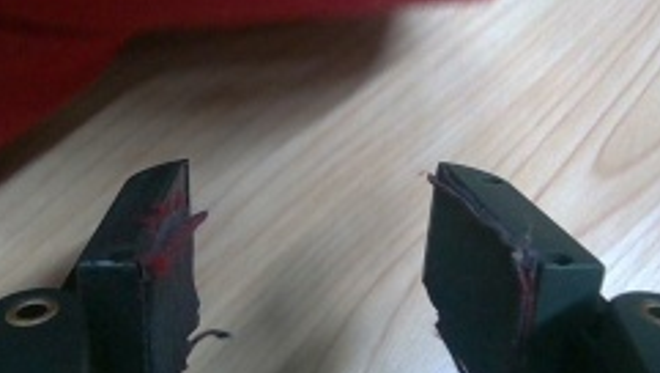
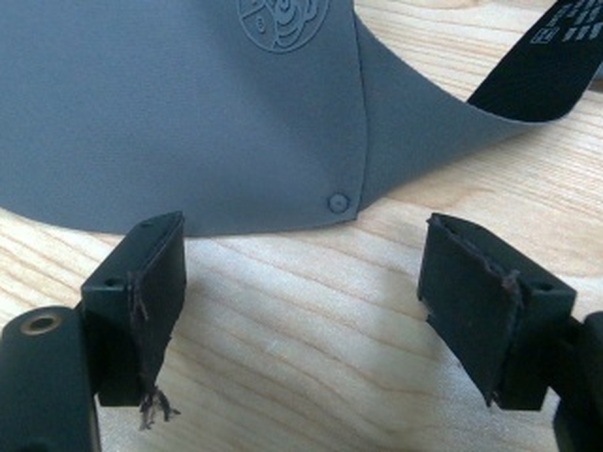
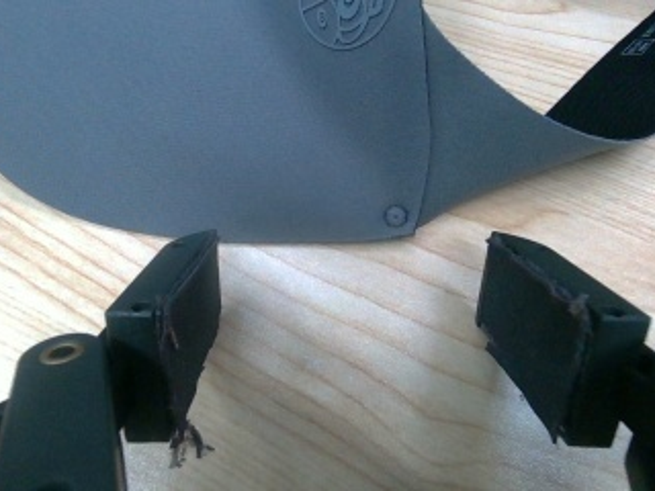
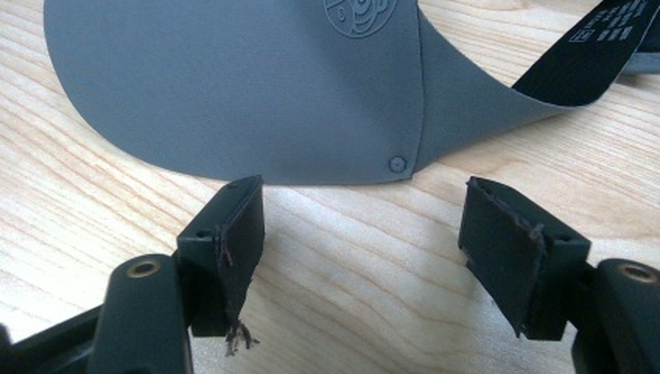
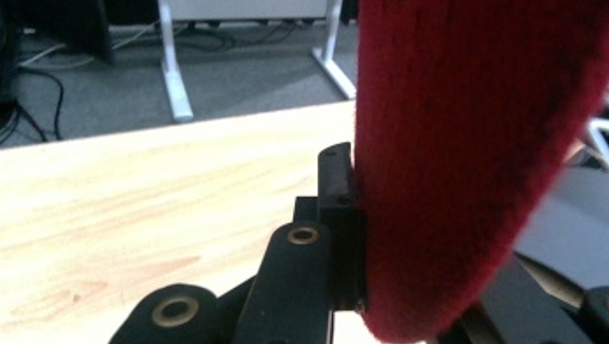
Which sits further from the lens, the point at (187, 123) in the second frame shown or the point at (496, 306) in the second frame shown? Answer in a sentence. The point at (187, 123) in the second frame shown is further.
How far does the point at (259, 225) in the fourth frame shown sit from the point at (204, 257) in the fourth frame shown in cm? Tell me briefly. Around 2.6 centimetres, point to point.
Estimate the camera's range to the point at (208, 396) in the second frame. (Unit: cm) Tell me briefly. Maybe 9.5 centimetres.
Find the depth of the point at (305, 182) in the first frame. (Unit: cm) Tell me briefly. Somewhere near 14.2 centimetres.
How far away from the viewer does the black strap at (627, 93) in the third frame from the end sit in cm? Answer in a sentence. I'd estimate 13.9 centimetres.
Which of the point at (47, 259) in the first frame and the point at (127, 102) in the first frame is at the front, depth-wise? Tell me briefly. Going with the point at (47, 259) in the first frame.
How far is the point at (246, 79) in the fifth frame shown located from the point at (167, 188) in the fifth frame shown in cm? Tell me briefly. Close to 141.4 centimetres.
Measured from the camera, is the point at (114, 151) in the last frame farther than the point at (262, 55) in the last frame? no
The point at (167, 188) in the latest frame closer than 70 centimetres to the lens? yes
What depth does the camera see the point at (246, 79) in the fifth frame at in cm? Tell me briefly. Around 173.2 centimetres.
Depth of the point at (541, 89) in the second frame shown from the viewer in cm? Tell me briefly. 14.1 centimetres.
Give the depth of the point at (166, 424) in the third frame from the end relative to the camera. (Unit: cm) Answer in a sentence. It's about 6.9 centimetres away.
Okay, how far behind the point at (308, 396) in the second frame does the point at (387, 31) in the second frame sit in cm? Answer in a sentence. It's 6.7 centimetres deeper.
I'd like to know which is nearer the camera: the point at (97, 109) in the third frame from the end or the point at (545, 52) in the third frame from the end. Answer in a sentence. The point at (97, 109) in the third frame from the end sits closer.
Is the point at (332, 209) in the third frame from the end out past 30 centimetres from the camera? no
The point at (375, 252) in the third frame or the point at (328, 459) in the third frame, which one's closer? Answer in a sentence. It's the point at (328, 459) in the third frame.
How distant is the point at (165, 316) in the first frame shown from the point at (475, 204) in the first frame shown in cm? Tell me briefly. roughly 4.7 centimetres
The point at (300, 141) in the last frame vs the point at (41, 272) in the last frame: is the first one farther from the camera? yes
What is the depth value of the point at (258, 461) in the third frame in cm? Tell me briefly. 9.3 centimetres, roughly.
